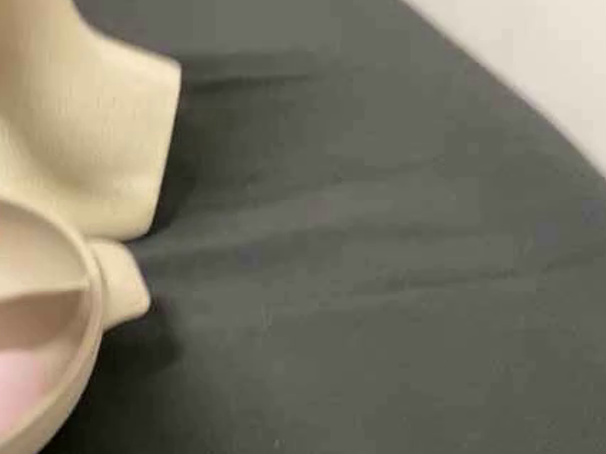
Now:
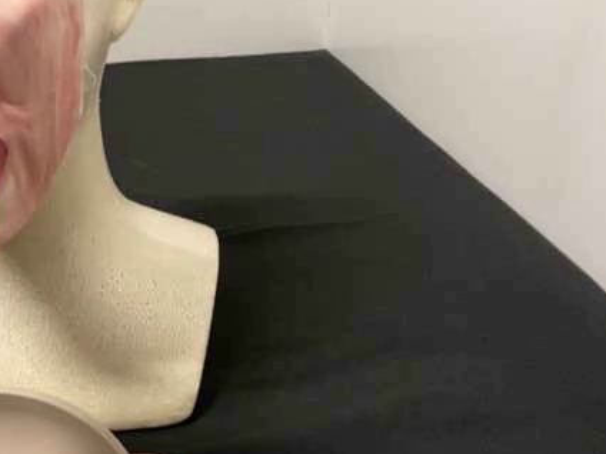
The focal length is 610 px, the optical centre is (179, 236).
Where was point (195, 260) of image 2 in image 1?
[155, 85]
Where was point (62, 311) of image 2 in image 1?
[20, 125]
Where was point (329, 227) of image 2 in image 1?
[297, 78]
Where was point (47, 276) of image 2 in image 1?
[4, 88]
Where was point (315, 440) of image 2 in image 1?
[265, 248]
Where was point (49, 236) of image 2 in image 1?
[3, 44]
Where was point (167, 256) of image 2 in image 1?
[126, 78]
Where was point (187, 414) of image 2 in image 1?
[145, 229]
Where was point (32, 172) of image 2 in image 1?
out of view
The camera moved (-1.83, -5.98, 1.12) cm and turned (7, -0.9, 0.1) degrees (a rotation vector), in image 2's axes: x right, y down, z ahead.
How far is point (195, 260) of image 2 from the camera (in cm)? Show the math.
Match in image 1: (155, 85)
Lens distortion: small
Without the rotation = (155, 85) rotated by (-7, 0.9, -0.1) degrees = (165, 162)
Shift in y = 162 − 260 = -98 px
Pixels from centre = 162 − 236 = -74 px
Depth = (focal length × move down − pixels from centre × move ahead) / shift = (610 × (-5.98) − (-74) × 1.12) / (-98) = (-3647.8 − (-82.88)) / (-98) = -3564.92 / (-98) = 36.4 cm
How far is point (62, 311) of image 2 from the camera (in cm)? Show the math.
Match in image 1: (20, 125)
Lens distortion: small
Without the rotation = (20, 125) rotated by (-7, 0.9, -0.1) degrees = (32, 201)
Shift in y = 201 − 311 = -110 px
Pixels from centre = 201 − 236 = -35 px
Depth = (focal length × move down − pixels from centre × move ahead) / shift = (610 × (-5.98) − (-35) × 1.12) / (-110) = (-3647.8 − (-39.2)) / (-110) = -3608.6 / (-110) = 32.8 cm
